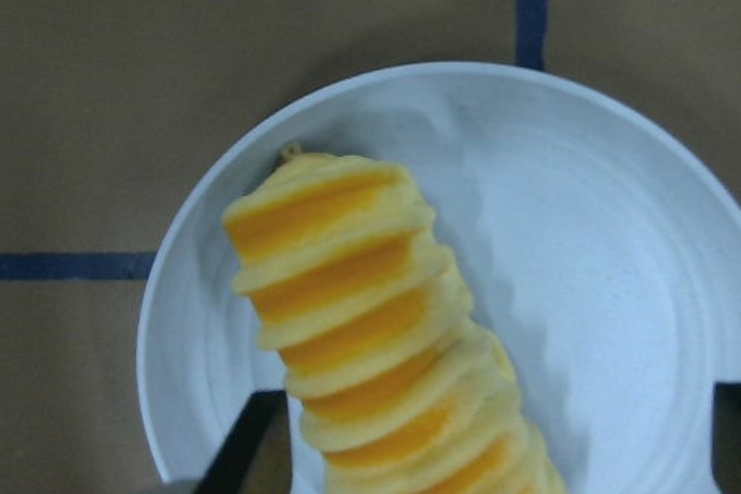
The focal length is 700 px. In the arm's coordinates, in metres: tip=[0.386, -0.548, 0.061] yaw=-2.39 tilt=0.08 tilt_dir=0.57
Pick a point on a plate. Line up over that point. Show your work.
Plate: pixel (618, 271)
Spot straight below the gripper: (499, 311)
Error right in the picture: about 0.039 m
Error up in the picture: about 0.014 m
Picture right, in the arm's axes = (cos(yaw), sin(yaw)) = (cos(-2.39), sin(-2.39)) = (-0.731, -0.683)
Picture up, in the arm's axes = (-sin(yaw), cos(yaw)) = (0.683, -0.731)
Move = error right * picture right + error up * picture up = 0.039 * (-0.731, -0.683) + 0.014 * (0.683, -0.731) = (-0.019, -0.037) m
Goal = tip + move = (0.386, -0.548) + (-0.019, -0.037) = (0.367, -0.585) m
Length of the move = sqrt((-0.019)^2 + (-0.037)^2) = 0.042 m
Lined up to begin with (within 0.02 m)? 0.042 >= 0.02, so no
